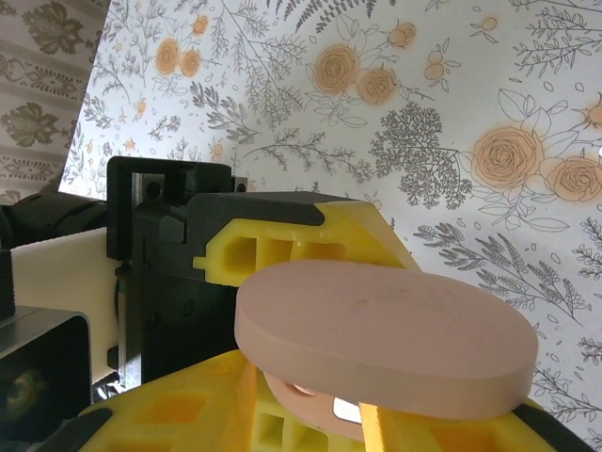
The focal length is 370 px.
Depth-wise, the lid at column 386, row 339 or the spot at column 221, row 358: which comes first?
Should be the lid at column 386, row 339.
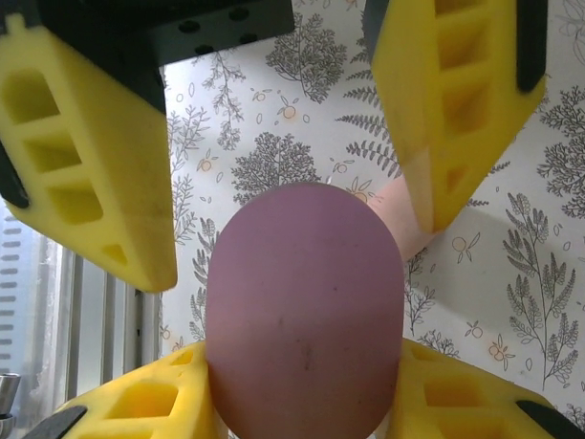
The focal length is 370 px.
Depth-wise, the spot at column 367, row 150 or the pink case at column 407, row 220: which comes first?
Should be the pink case at column 407, row 220.
